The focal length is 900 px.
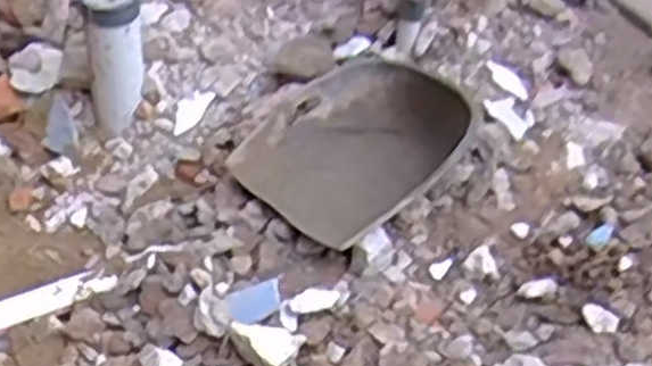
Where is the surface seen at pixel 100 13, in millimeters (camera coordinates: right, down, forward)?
(-459, -345, 1849)

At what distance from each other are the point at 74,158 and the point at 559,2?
3.862ft

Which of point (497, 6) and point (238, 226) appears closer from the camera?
point (238, 226)

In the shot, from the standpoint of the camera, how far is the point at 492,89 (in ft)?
6.546

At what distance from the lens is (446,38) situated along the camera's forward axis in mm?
2063

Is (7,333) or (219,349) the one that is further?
(7,333)

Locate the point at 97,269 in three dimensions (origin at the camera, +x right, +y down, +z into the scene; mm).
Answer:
(-447, 170, 1741)

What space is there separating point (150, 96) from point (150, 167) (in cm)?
16.1

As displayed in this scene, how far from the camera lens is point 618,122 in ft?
6.496

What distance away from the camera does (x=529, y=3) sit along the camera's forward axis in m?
2.145

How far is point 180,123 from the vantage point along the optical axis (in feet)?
6.565

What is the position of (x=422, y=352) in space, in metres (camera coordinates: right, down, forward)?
(0.158, 0.279, 1.468)

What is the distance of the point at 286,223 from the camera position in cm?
165.4

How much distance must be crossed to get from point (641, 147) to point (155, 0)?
112.3 cm

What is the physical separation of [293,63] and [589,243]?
2.388 feet

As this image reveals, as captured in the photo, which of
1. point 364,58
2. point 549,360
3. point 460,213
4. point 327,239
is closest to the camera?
point 549,360

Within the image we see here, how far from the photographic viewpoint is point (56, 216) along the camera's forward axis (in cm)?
196.2

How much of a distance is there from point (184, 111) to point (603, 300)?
3.266 feet

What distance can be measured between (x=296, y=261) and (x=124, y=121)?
0.651 m

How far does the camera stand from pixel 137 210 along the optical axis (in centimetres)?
183.7

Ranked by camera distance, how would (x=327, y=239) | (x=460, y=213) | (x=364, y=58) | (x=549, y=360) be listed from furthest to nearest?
1. (x=364, y=58)
2. (x=460, y=213)
3. (x=327, y=239)
4. (x=549, y=360)

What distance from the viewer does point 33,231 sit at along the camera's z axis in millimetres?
1970

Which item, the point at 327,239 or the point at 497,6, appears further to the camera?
the point at 497,6
